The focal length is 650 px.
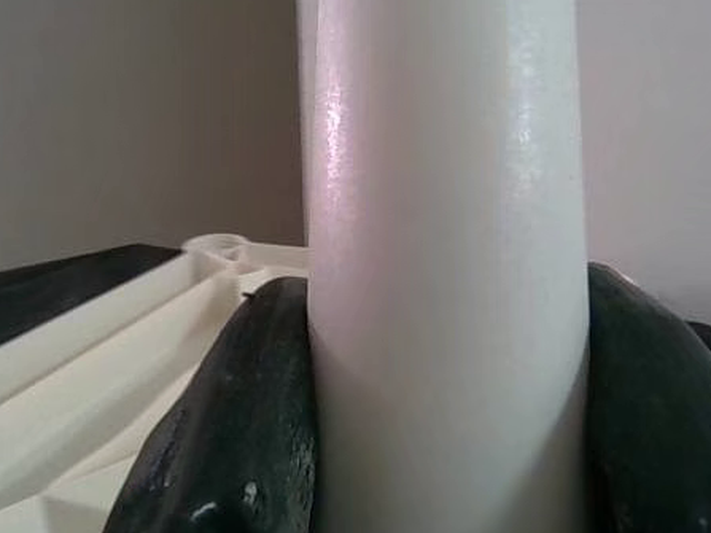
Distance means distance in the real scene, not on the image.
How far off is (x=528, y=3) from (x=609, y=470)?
48mm

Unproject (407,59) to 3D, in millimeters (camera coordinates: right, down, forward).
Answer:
(6, -22, 66)

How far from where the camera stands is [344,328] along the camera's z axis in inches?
2.73

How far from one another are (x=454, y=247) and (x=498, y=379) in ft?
0.05

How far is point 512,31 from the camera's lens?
66 mm

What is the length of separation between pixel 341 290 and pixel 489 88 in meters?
0.03

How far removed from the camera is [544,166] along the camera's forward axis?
68mm

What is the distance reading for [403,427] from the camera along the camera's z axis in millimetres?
66

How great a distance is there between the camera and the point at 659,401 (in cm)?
6.1

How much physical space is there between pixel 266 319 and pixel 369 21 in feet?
0.12

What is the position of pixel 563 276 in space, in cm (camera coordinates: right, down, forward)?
(2.3, 0.1, 6.9)

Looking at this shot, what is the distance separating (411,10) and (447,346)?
0.04m

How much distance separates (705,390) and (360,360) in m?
0.03

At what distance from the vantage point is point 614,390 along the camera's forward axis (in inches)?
2.53

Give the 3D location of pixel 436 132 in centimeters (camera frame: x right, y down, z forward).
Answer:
(0.8, -1.4, 6.5)

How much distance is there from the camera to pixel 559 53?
0.07m

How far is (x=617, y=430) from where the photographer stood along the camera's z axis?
0.06 meters

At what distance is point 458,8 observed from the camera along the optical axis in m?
0.07
